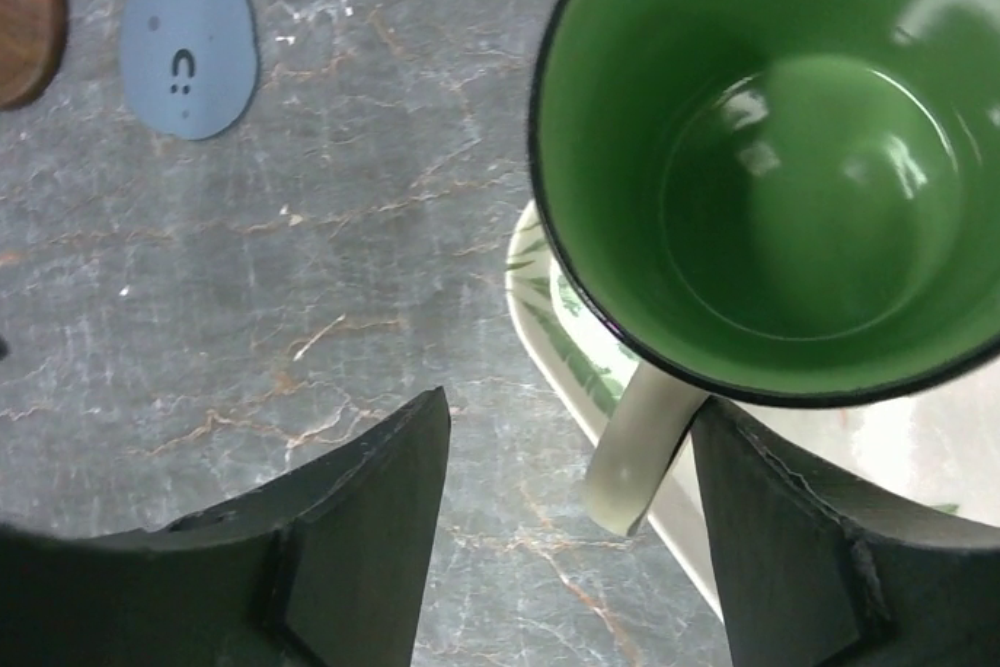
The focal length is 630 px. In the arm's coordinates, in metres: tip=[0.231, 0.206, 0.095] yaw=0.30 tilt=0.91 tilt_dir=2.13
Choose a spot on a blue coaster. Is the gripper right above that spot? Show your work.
Blue coaster: at (189, 63)
Spot straight below the gripper: (641, 373)
Gap right in the picture ≈ -0.212 m
Gap up in the picture ≈ 0.138 m
Picture right, in the arm's axes = (cos(yaw), sin(yaw)) = (cos(0.30), sin(0.30)) = (0.955, 0.296)
Picture up, in the arm's axes = (-sin(yaw), cos(yaw)) = (-0.296, 0.955)
Move = gap right · picture right + gap up · picture up = -0.212 · (0.955, 0.296) + 0.138 · (-0.296, 0.955) = (-0.243, 0.069) m
Goal = tip + move = (0.231, 0.206) + (-0.243, 0.069) = (-0.012, 0.275) m
Distance to move = √((-0.243)² + 0.069²) = 0.253 m
Lined up (within 0.02 m)? 0.253 ≥ 0.02, so no
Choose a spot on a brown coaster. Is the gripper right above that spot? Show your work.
Brown coaster: at (18, 56)
Spot straight below the gripper: (641, 373)
Gap right in the picture ≈ -0.320 m
Gap up in the picture ≈ 0.152 m
Picture right, in the arm's axes = (cos(yaw), sin(yaw)) = (cos(0.30), sin(0.30)) = (0.955, 0.296)
Picture up, in the arm's axes = (-sin(yaw), cos(yaw)) = (-0.296, 0.955)
Move = gap right · picture right + gap up · picture up = -0.320 · (0.955, 0.296) + 0.152 · (-0.296, 0.955) = (-0.351, 0.050) m
Goal = tip + move = (0.231, 0.206) + (-0.351, 0.050) = (-0.120, 0.256) m
Distance to move = √((-0.351)² + 0.050²) = 0.355 m
Lined up (within 0.02 m)? 0.355 ≥ 0.02, so no
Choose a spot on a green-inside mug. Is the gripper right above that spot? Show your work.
Green-inside mug: at (846, 155)
Spot straight below the gripper: (641, 373)
Gap right in the picture ≈ 0.064 m
Gap up in the picture ≈ 0.061 m
Picture right, in the arm's axes = (cos(yaw), sin(yaw)) = (cos(0.30), sin(0.30)) = (0.955, 0.296)
Picture up, in the arm's axes = (-sin(yaw), cos(yaw)) = (-0.296, 0.955)
Move = gap right · picture right + gap up · picture up = 0.064 · (0.955, 0.296) + 0.061 · (-0.296, 0.955) = (0.043, 0.077) m
Goal = tip + move = (0.231, 0.206) + (0.043, 0.077) = (0.274, 0.283) m
Distance to move = √(0.043² + 0.077²) = 0.088 m
Lined up (within 0.02 m)? 0.088 ≥ 0.02, so no
